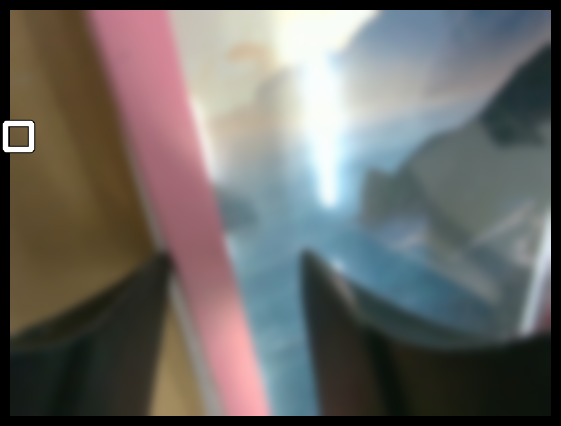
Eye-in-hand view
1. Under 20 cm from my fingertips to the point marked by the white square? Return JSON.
{"result": true}
